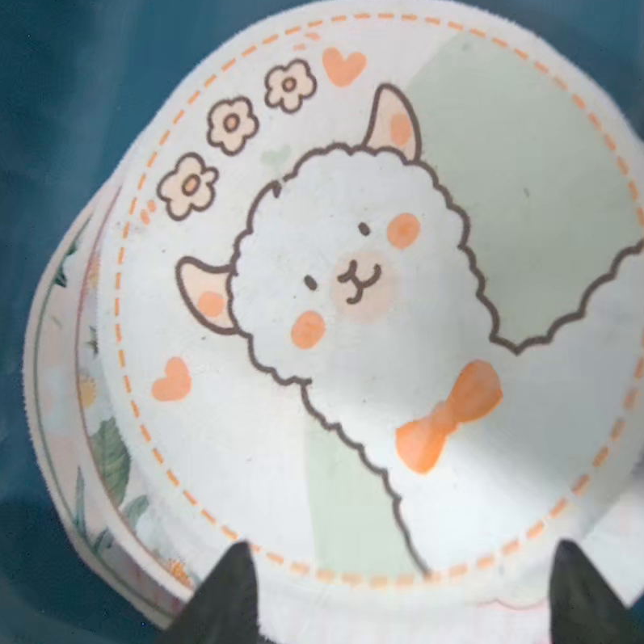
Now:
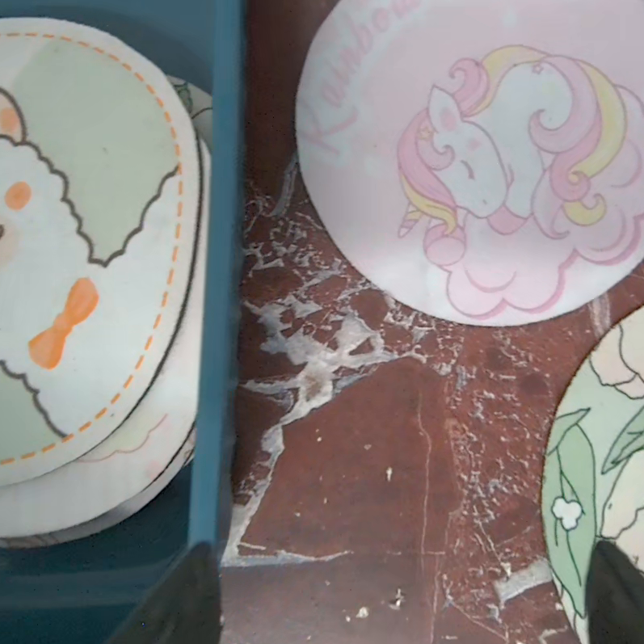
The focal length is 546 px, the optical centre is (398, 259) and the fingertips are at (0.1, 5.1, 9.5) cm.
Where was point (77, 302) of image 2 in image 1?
[470, 392]
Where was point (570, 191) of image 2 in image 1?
out of view
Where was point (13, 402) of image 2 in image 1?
[368, 504]
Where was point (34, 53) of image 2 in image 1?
[438, 46]
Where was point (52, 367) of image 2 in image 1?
[424, 472]
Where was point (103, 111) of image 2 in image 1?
[525, 138]
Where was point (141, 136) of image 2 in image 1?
[581, 185]
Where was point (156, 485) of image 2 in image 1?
out of view
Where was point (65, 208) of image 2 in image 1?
[462, 258]
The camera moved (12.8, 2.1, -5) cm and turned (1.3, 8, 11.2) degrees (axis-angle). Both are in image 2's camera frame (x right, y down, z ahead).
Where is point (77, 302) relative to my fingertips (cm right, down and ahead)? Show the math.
In image 1: (470, 392)
Lens distortion: small
Corrected for the turn = (470, 392) rotated by (-1.3, -8, -11.2) degrees = (419, 394)
Disparity in x = 419 − 77 = 342 px
Pixels from centre = 419 − 398 = 21 px
Depth = (focal length × move right − pixels from centre × move ahead) ÷ disparity = (546 × 12.8 − 21 × (-5)) ÷ 342 = (6988.8 − (-105)) ÷ 342 = 7093.8 ÷ 342 = 20.7 cm
Right of the camera = (x − centre x) × depth ÷ focal length = (77 − 398) × 20.7 ÷ 546 = -12.2 cm
Down from the camera = (y − centre y) × depth ÷ focal length = (302 − 259) × 20.7 ÷ 546 = 1.6 cm
From the fingertips = (right, down, depth) − fingertips = (-12.2, 1.6, 20.7) − (0.1, 5.1, 9.5) = (-12.3, -3.5, 11.2) cm
Between the fingers? no
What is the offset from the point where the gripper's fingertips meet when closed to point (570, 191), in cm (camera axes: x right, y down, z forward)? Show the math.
In image 1: out of view, so can't triangulate
Depth by eye ≈ 24.8 cm
Right of the camera ≈ 7.8 cm
Down from the camera ≈ -2.9 cm
From the fingertips = (right, down, depth) − fingertips = (7.8, -2.9, 24.8) − (0.1, 5.1, 9.5) = (7.7, -8.0, 15.3) cm
Between the fingers? no
